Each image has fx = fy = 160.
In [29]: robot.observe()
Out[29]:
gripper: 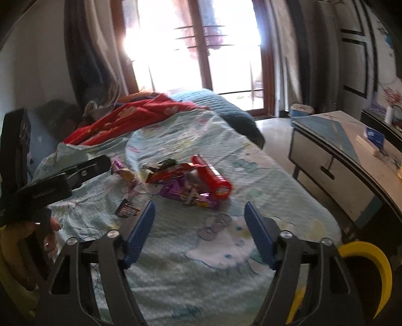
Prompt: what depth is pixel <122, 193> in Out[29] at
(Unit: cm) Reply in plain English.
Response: It's about 25.8 centimetres away.

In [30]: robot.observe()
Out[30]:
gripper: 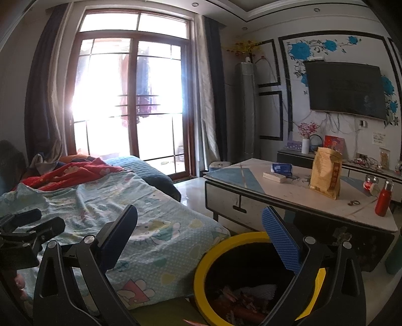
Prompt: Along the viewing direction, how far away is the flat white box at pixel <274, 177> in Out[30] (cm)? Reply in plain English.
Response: The camera is 89.1 centimetres from the flat white box at pixel <274, 177> in Out[30].

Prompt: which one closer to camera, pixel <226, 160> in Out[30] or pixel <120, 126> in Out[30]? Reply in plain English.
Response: It's pixel <120, 126> in Out[30].

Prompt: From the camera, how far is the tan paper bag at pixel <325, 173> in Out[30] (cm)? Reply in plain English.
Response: Maybe 59.6 centimetres.

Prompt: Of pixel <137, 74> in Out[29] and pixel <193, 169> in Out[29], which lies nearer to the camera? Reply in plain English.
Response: Pixel <193, 169> in Out[29] is nearer the lens.

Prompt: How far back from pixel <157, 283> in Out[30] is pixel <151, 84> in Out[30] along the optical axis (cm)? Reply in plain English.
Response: It's 160.7 centimetres deeper.

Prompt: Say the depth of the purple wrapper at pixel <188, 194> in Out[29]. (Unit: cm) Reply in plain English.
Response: It's 21.1 centimetres away.

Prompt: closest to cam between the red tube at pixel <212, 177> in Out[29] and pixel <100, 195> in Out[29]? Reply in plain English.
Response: That's the red tube at pixel <212, 177> in Out[29].

